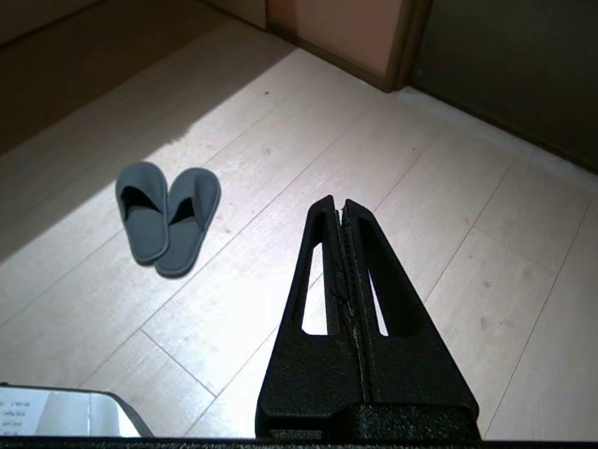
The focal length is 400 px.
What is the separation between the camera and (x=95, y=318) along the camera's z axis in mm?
762

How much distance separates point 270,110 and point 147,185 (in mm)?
387

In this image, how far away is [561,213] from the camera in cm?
92.2

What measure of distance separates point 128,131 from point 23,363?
575 millimetres

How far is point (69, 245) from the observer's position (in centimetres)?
84.6

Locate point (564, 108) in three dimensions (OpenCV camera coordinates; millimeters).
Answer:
(634, -277, 943)

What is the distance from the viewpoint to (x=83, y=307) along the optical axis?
77.4 centimetres

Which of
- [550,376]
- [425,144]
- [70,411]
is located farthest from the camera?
[425,144]

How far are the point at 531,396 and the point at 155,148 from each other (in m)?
0.958

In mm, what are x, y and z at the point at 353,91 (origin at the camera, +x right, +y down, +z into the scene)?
(155, -377, 1146)

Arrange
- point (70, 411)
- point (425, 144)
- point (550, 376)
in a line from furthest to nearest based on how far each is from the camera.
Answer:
point (425, 144), point (550, 376), point (70, 411)

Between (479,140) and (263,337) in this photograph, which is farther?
(479,140)

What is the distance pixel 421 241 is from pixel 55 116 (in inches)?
37.90

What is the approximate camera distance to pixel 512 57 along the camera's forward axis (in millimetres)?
936

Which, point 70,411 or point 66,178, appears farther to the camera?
point 66,178

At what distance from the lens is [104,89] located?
3.640 feet

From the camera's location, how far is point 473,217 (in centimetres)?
91.6

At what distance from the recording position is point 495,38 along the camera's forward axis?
0.931 m

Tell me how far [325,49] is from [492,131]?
20.98 inches

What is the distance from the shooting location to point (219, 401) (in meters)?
0.688

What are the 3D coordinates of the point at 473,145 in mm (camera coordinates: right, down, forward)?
(457, -206, 1042)

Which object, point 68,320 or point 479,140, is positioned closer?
point 68,320

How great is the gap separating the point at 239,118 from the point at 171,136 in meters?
0.180
